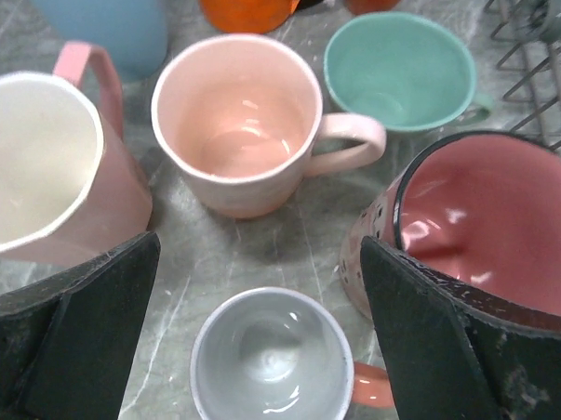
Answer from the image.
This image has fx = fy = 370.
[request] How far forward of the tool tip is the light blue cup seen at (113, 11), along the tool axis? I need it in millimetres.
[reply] 143 mm
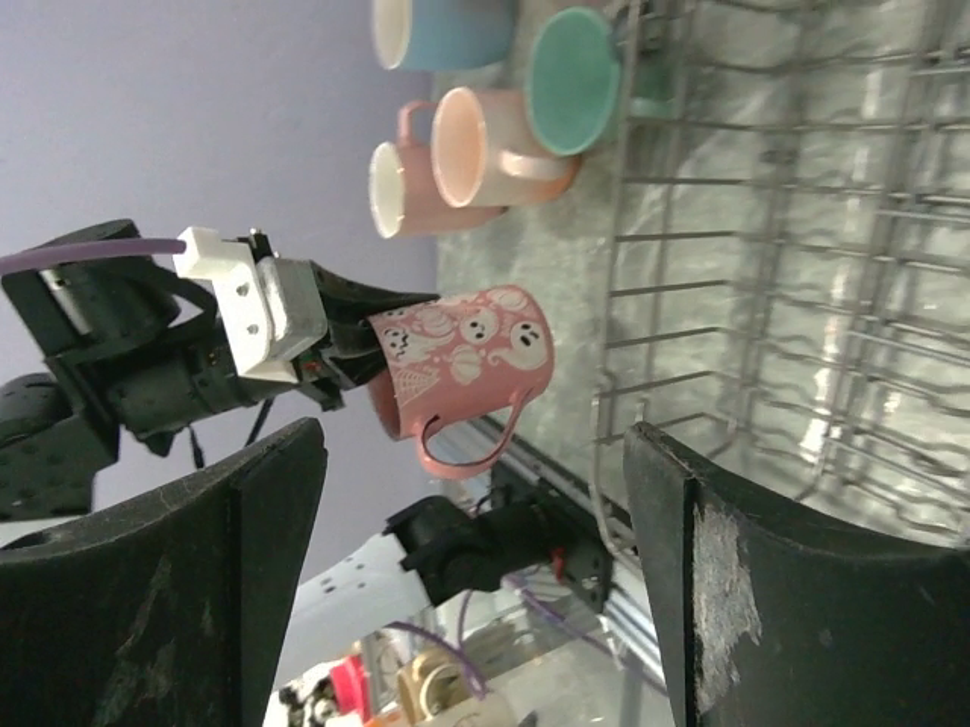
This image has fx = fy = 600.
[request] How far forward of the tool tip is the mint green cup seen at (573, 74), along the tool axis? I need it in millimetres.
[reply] 330 mm
